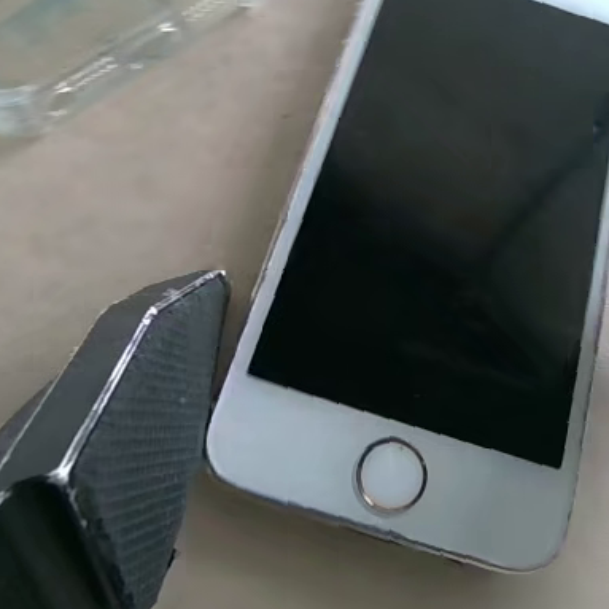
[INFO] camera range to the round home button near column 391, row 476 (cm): 8.8
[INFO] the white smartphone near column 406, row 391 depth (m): 0.093
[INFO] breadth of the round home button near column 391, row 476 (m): 0.010
